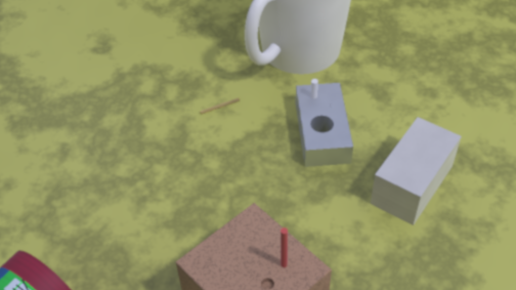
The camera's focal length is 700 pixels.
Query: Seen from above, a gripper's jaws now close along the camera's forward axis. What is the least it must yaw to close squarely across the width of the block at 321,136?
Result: 86°
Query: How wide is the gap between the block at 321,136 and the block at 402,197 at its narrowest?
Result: 0.030 m
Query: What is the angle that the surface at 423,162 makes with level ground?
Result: 0°
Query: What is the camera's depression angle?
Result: 49°
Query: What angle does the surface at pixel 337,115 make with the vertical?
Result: 89°
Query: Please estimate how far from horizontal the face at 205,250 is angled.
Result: 0°
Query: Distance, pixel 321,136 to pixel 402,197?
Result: 0.081 m
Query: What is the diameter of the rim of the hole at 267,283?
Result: 0.008 m
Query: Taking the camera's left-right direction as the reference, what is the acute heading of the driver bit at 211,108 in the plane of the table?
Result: 25°
